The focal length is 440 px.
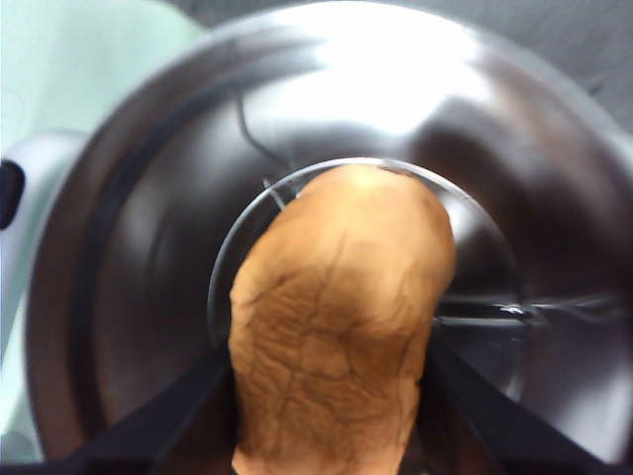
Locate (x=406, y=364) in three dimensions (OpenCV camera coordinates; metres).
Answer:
(0.016, 0.026, 0.089)

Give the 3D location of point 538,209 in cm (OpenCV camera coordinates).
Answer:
(6.7, -0.8, 14.1)

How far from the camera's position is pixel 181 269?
0.184 m

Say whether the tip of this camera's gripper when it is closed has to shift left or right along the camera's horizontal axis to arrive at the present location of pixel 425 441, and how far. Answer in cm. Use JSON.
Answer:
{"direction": "right", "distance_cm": 2.1}

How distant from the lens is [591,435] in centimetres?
13.0

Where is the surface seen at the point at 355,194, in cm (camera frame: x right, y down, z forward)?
(0.7, -0.9, 9.9)

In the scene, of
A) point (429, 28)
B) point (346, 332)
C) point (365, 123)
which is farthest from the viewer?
point (365, 123)

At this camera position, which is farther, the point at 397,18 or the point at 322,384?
the point at 397,18

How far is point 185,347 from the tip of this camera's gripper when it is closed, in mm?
87

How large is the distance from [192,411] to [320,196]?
0.171ft

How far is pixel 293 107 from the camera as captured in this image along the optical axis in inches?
5.98

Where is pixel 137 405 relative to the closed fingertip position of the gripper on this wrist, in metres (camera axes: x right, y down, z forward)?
(-0.056, 0.021, 0.010)

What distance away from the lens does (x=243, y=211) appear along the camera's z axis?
182 mm

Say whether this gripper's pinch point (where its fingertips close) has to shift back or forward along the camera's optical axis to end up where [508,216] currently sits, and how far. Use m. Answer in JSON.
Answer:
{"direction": "forward", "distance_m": 0.023}

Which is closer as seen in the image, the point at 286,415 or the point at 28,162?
the point at 286,415

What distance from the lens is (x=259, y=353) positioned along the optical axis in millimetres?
93

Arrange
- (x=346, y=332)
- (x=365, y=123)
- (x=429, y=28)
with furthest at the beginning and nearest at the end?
1. (x=365, y=123)
2. (x=429, y=28)
3. (x=346, y=332)

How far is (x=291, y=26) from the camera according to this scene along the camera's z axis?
0.450 feet

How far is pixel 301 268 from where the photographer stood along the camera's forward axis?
91mm

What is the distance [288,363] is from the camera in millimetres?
91

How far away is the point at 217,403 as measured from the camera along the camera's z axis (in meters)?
0.091

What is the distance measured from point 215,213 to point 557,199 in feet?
0.417

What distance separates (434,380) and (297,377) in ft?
0.093

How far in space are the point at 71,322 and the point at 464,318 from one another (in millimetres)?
121

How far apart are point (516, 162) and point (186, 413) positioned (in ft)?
0.360

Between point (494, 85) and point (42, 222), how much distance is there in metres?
0.139

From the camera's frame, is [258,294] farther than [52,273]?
No
